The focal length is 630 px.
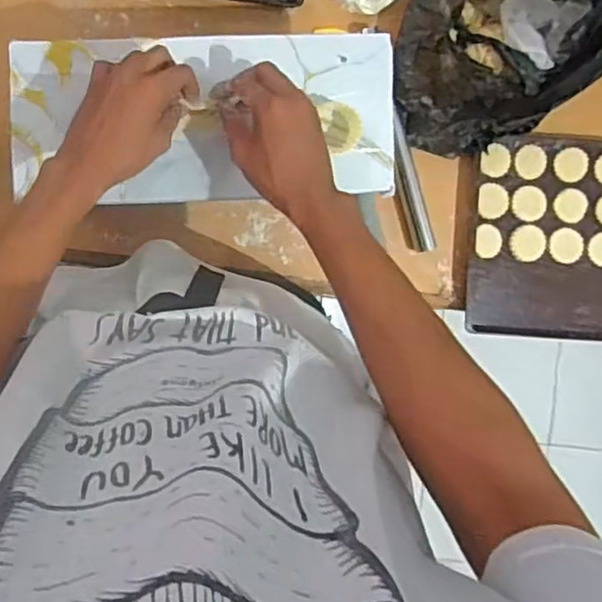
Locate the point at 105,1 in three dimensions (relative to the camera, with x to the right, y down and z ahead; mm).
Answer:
(-227, -354, 668)

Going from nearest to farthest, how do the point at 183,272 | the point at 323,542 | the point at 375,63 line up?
the point at 323,542
the point at 183,272
the point at 375,63

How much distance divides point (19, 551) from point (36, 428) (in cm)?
7.7

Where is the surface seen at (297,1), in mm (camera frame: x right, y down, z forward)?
(-5, -360, 725)

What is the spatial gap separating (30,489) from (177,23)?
58.5 centimetres

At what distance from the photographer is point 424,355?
18.28 inches

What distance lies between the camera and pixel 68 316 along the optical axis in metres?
0.434

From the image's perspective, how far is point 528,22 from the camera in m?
0.718

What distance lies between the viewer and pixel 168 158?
1.924 feet

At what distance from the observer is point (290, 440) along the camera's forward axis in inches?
15.04

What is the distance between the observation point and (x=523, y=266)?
2.853 ft

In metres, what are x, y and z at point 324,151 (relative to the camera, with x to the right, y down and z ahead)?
(0.016, -0.133, 0.554)

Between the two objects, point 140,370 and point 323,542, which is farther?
point 140,370

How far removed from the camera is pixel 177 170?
59.1 centimetres

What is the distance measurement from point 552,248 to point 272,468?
62.9 centimetres

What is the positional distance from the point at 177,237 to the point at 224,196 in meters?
0.166

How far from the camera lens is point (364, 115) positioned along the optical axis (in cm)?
63.1

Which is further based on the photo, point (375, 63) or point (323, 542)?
point (375, 63)

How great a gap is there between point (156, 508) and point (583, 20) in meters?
0.639

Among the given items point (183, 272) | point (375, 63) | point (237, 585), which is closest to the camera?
point (237, 585)

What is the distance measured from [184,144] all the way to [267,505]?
37.4cm

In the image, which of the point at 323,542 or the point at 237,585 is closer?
the point at 237,585

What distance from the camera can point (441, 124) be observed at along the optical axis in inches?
30.51
